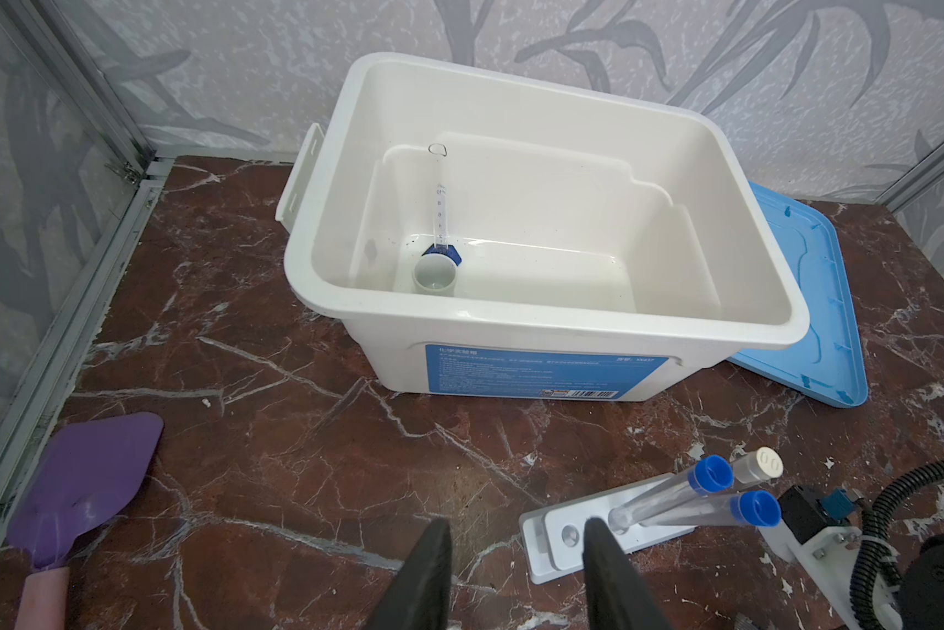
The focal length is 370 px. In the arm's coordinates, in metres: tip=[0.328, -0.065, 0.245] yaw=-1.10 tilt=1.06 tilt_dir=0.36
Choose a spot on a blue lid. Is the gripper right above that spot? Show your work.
Blue lid: pixel (712, 473)
Spot straight below the gripper: (456, 575)
Offset right in the picture ≈ 0.122 m
Offset up in the picture ≈ 0.038 m
Picture right, in the arm's axes = (cos(yaw), sin(yaw)) = (cos(-1.10), sin(-1.10)) = (0.454, -0.891)
Picture up, in the arm's axes = (-sin(yaw), cos(yaw)) = (0.891, 0.454)
Move = offset right × picture right + offset up × picture up = 0.122 × (0.454, -0.891) + 0.038 × (0.891, 0.454) = (0.089, -0.091) m
Target = tip + move = (0.328, -0.065) + (0.089, -0.091) = (0.417, -0.156) m
Length of the move = √(0.089² + (-0.091)²) = 0.127 m
Lined up (within 0.02 m)? 0.127 ≥ 0.02, so no
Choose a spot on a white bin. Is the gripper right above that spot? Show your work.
White bin: pixel (624, 273)
Spot straight below the gripper: (456, 575)
Offset right in the picture ≈ 0.184 m
Offset up in the picture ≈ 0.299 m
Picture right, in the arm's axes = (cos(yaw), sin(yaw)) = (cos(-1.10), sin(-1.10)) = (0.454, -0.891)
Picture up, in the arm's axes = (-sin(yaw), cos(yaw)) = (0.891, 0.454)
Move = offset right × picture right + offset up × picture up = 0.184 × (0.454, -0.891) + 0.299 × (0.891, 0.454) = (0.350, -0.028) m
Target = tip + move = (0.328, -0.065) + (0.350, -0.028) = (0.678, -0.093) m
Length of the move = √(0.350² + (-0.028)²) = 0.351 m
Lined up (within 0.02 m)? 0.351 ≥ 0.02, so no
